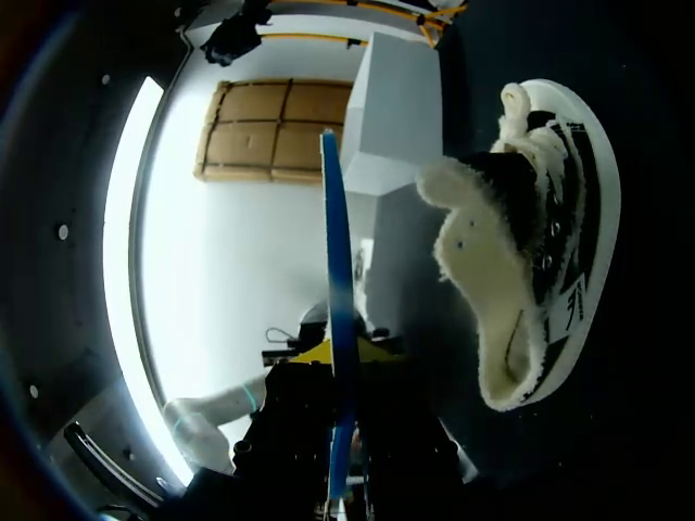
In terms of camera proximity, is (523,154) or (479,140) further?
(479,140)

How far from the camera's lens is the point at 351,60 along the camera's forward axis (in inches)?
51.26

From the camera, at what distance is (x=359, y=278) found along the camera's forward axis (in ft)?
4.777

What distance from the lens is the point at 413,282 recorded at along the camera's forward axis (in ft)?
1.367

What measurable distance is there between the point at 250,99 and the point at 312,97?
0.449 metres

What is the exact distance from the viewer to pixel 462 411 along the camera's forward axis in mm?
208

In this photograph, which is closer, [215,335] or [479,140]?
[479,140]

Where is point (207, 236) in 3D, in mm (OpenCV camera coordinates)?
(-974, -151, 1393)

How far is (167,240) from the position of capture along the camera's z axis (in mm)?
1339

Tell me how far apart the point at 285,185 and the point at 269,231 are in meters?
0.328

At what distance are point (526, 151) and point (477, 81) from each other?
0.246m

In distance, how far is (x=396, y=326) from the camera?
0.467 m

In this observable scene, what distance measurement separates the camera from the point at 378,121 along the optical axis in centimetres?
31.1

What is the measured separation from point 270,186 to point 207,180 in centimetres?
48.6

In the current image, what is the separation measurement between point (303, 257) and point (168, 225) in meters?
1.088

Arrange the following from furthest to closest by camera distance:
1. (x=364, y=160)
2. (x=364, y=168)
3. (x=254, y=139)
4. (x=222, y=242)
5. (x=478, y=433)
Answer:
(x=222, y=242) → (x=254, y=139) → (x=364, y=168) → (x=364, y=160) → (x=478, y=433)

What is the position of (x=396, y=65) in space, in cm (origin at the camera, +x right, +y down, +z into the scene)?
(8.8, -34.2, 29.7)

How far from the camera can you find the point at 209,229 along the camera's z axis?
139.1 centimetres

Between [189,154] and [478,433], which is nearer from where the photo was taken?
[478,433]

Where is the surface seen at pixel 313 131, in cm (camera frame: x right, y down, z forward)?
(-22.2, -81.1, 131.7)

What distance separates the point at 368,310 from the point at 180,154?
1.759 meters

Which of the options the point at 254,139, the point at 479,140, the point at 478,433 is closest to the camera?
the point at 478,433

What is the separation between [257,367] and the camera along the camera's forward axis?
150.8 centimetres
